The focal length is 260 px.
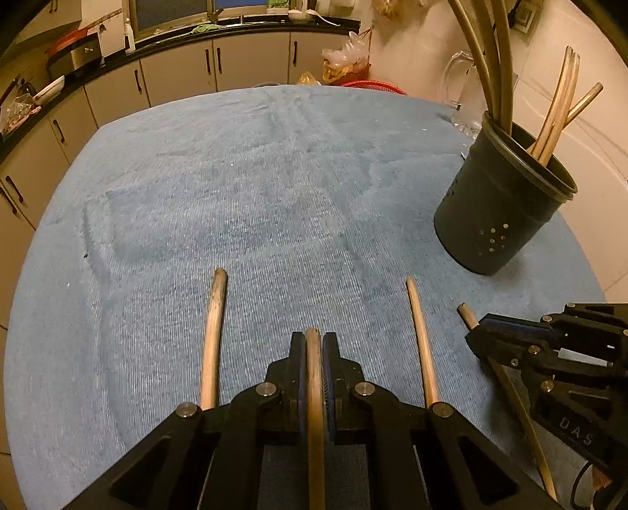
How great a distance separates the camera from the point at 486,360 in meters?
0.125

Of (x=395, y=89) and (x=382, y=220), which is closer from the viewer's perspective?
(x=382, y=220)

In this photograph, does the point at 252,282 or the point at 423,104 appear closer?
the point at 252,282

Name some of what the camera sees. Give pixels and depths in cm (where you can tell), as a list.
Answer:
- blue cloth (249, 190): 18.6 cm
- wooden chopstick (315, 389)
- dark holder (497, 215): 12.6 cm

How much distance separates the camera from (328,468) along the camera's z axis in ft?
0.290

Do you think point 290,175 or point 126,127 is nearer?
point 290,175

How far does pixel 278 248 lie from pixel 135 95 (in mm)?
1384

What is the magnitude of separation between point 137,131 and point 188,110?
2.92 inches

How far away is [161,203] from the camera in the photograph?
17.3 centimetres

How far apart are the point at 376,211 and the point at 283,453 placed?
0.553ft

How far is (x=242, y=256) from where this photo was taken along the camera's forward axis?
15.1 cm

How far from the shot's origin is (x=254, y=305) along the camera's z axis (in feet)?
0.441

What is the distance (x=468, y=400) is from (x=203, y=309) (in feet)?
0.537

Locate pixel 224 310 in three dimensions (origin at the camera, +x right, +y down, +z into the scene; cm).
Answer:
(-4.9, 3.0, 13.1)

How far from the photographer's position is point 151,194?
0.178 m

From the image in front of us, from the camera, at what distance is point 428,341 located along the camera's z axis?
0.128 m

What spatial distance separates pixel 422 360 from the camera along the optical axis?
0.123 metres

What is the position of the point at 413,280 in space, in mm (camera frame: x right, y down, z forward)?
(63, 15, 152)
